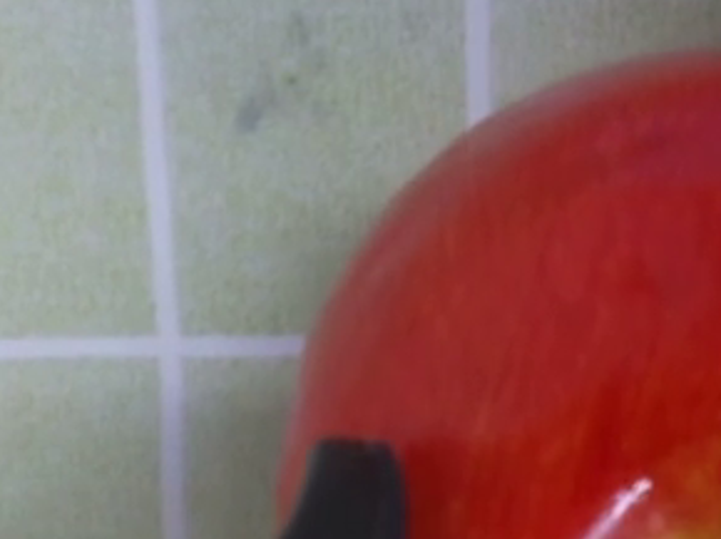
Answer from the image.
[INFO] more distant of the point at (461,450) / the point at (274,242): The point at (274,242).
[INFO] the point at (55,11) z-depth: 18.4 cm.
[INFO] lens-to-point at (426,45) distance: 17.9 cm.
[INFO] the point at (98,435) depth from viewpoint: 19.9 cm.
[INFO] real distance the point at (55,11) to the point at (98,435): 5.6 cm.
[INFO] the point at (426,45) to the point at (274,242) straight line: 3.1 cm.
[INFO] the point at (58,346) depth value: 19.6 cm.
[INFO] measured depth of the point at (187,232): 18.9 cm.
